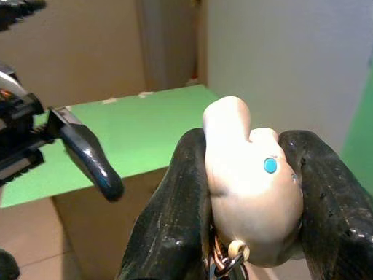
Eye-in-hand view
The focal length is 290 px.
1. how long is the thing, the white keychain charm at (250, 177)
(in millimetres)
50
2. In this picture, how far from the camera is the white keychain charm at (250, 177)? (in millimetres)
70
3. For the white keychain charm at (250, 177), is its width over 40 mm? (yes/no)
No.
